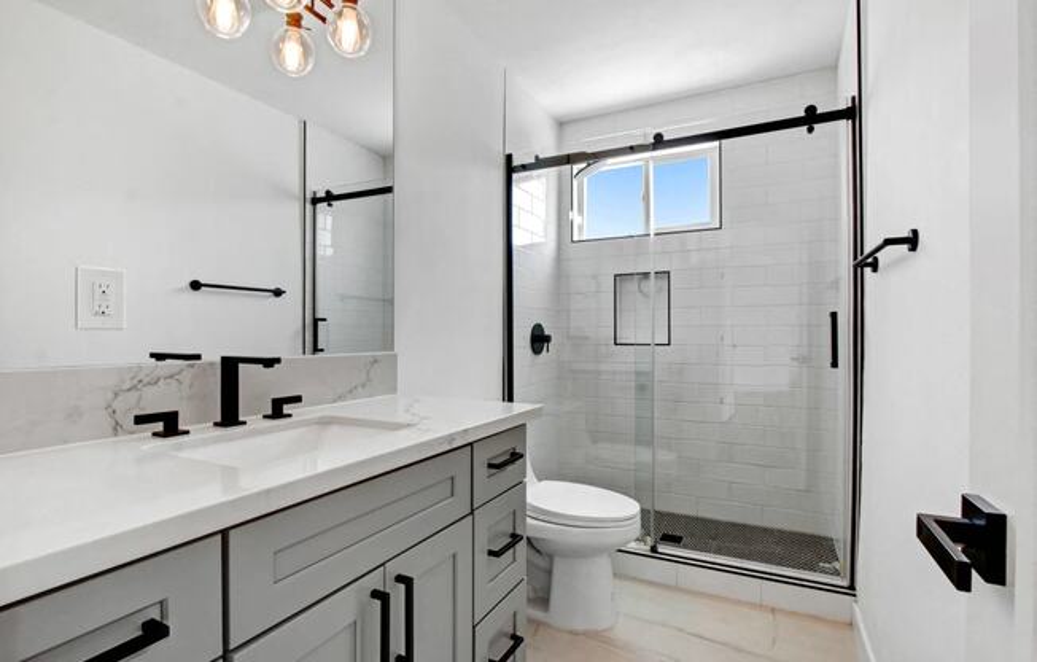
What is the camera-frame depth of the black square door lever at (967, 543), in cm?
44.1
